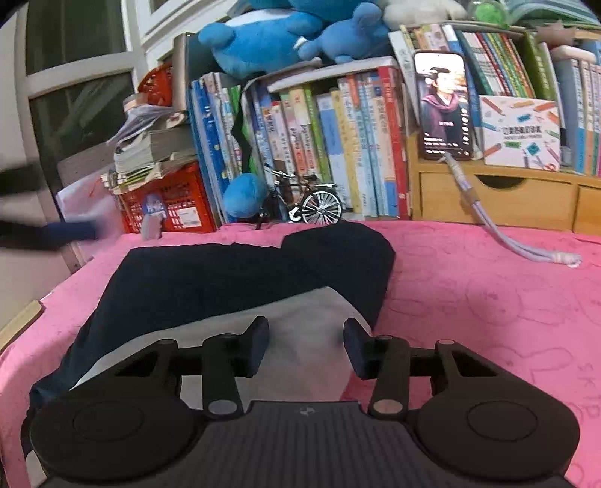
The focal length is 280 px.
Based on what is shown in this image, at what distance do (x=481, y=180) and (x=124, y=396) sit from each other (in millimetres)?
413

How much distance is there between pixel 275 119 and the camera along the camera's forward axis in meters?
0.428

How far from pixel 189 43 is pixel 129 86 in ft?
1.561

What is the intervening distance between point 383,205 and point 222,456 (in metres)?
0.439

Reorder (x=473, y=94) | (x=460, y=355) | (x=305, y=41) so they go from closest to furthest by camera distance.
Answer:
1. (x=460, y=355)
2. (x=473, y=94)
3. (x=305, y=41)

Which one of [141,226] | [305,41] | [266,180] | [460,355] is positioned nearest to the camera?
[460,355]

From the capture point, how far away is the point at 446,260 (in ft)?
0.976

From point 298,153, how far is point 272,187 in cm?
7.6

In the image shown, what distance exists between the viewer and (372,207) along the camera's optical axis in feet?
1.474

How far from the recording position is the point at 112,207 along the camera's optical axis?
64.8cm

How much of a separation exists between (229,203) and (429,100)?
349 mm

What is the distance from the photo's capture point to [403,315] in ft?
0.798

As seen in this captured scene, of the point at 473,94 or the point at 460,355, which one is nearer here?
the point at 460,355

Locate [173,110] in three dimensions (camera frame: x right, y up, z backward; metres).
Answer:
(-0.252, 0.280, -0.441)

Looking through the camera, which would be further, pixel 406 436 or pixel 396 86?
pixel 396 86

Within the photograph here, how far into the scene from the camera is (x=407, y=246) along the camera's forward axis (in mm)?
340

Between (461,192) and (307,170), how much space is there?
0.249 meters

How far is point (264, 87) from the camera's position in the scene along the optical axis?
1.314 ft

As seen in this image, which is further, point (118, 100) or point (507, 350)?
point (118, 100)

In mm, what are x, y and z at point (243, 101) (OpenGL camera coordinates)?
(-104, 260, -413)

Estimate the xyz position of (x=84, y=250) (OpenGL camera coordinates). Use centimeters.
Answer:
(-58.9, 2.0, -57.9)

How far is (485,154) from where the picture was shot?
0.989 ft

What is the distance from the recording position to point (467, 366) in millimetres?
72
